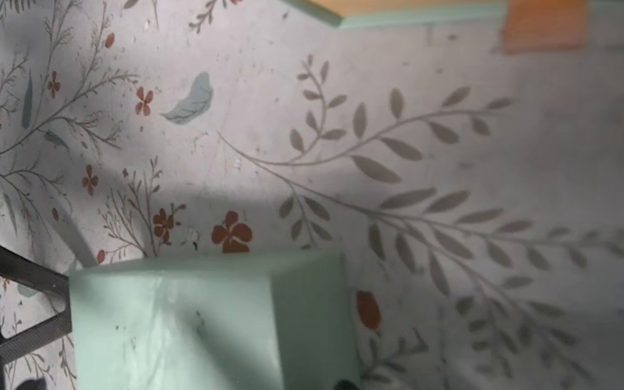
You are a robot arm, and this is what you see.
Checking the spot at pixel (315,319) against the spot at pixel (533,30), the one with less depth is the spot at pixel (533,30).
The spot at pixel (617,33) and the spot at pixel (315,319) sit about 80 millimetres from each other.
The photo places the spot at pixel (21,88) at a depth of 217 millimetres.
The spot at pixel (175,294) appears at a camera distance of 104 millimetres.
